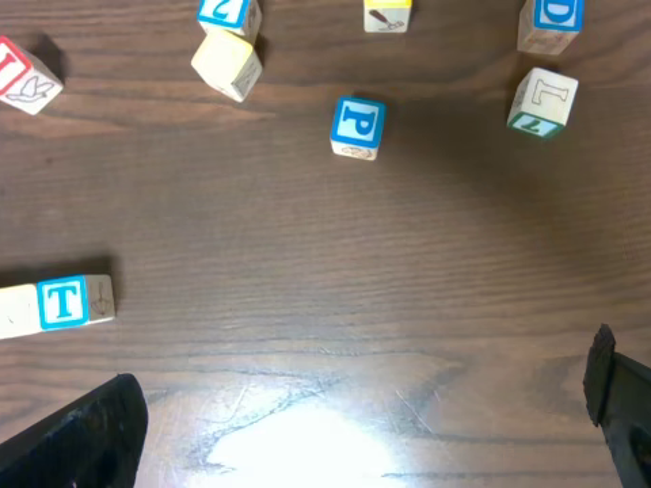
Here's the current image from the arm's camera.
<question>Along the approach direction, how far must the gripper still advance to reach the yellow cube at (224,61)? Measure in millimetres.</question>
<answer>227</answer>
<question>how far is the blue-framed cube at (360,114) away from the gripper tips
Measure in millimetres.</question>
<answer>213</answer>
<question>What's the lateral misalignment of the yellow cube at (224,61) relative to the jaws? Measure in millimetres. Positive means right.</question>
<answer>-86</answer>
